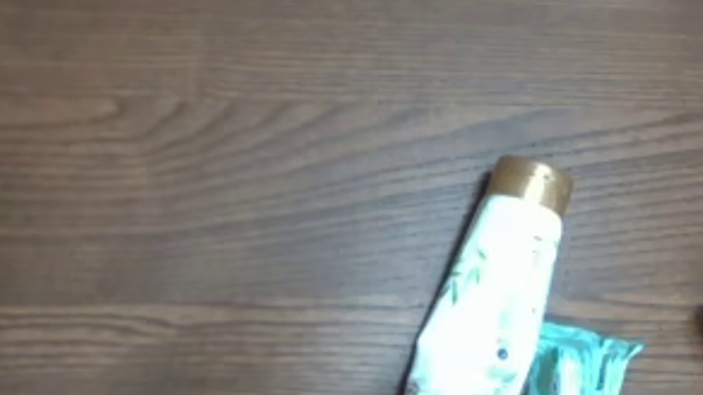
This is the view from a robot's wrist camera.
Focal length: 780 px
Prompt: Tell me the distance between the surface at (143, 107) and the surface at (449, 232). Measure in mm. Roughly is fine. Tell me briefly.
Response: The distance is about 199 millimeters.

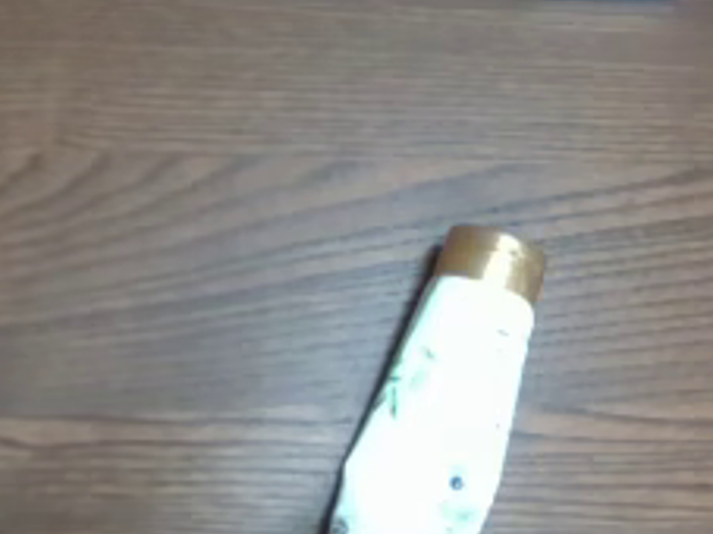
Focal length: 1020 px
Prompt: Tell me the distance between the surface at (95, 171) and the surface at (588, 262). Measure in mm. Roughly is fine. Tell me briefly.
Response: The distance is about 241 millimeters.

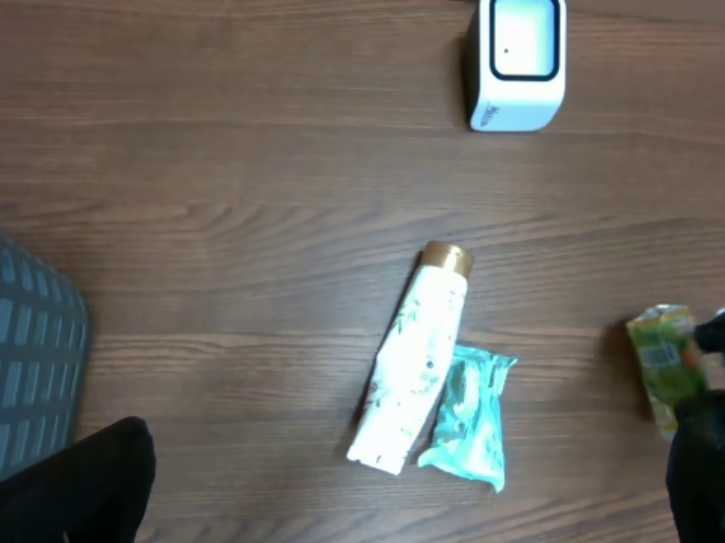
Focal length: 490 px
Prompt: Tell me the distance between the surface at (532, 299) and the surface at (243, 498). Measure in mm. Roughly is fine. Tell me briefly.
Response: The distance is about 328 millimeters.

